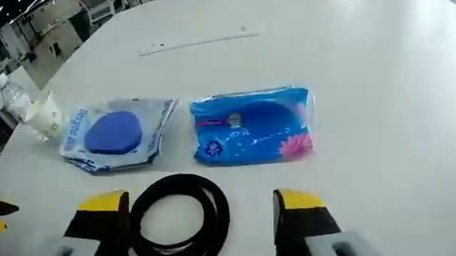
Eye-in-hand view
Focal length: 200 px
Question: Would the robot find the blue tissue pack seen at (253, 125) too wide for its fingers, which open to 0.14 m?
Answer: no

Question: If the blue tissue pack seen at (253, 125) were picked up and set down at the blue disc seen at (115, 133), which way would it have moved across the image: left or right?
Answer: left

